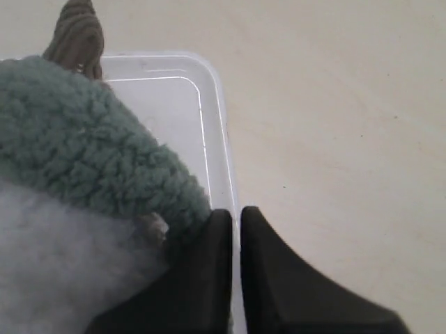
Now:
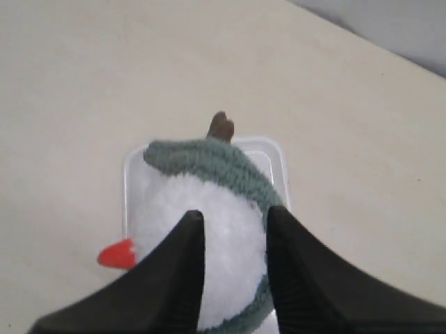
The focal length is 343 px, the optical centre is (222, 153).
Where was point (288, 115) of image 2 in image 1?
[225, 16]
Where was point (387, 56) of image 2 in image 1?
out of view
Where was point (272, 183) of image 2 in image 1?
[202, 126]
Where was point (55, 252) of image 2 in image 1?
out of view
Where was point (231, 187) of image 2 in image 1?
[90, 202]
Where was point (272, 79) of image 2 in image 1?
out of view
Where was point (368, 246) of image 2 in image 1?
[330, 208]
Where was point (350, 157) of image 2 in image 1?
[312, 84]
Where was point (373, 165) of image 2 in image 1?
[341, 96]
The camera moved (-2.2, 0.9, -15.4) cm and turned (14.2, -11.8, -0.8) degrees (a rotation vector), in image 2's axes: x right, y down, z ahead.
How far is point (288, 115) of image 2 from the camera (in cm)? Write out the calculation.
Same point in image 1: (225, 16)
Lens distortion: small
Without the rotation = (225, 16) rotated by (-14.2, 11.8, 0.8) degrees = (296, 106)
Shift in y = 106 - 115 = -9 px, too small to triangulate
Depth by eye ≈ 45.6 cm
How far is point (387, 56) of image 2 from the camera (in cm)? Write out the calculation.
Same point in image 1: out of view, so can't triangulate
Depth by eye ≈ 50.0 cm
